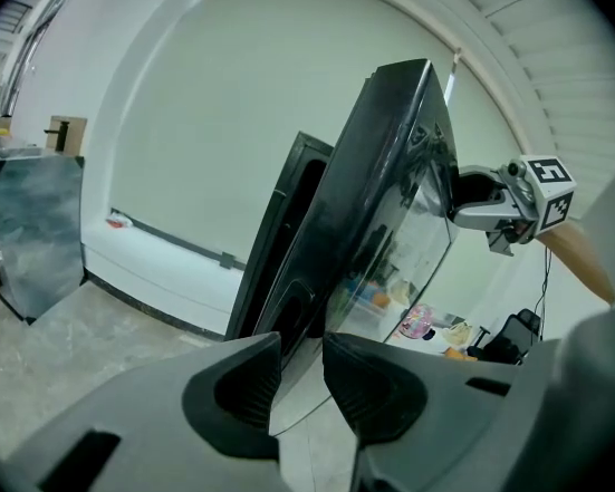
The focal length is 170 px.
Judging from the image, how far is the surface at (261, 257) from the surface at (327, 93)?
[A] 19.5 inches
[B] 35.4 inches

B

For the surface at (420, 310) and the surface at (209, 270), whose distance to the camera is larger?
[A] the surface at (209, 270)
[B] the surface at (420, 310)

B

I'd like the distance from the camera to the surface at (284, 212).
[A] 21.5 inches
[B] 6.1 inches
[C] 11.5 inches
[D] 40.5 inches

C

I need the actual distance from the surface at (209, 270) to the surface at (284, 212), not the on-screen one.
[A] 147.4 inches
[B] 69.3 inches
[C] 32.6 inches

C

At what distance from the camera does the surface at (313, 128) appear?
[A] 14.0 inches
[B] 29.4 inches

B

Taking the surface at (261, 257) as the closer one, how much farther is the surface at (170, 133)?
[A] 13.1 inches
[B] 25.6 inches

A

How far away from the viewer does the surface at (327, 93) sit?
[A] 26.9 inches
[B] 12.9 inches
[C] 56.2 inches
[D] 117.3 inches

A

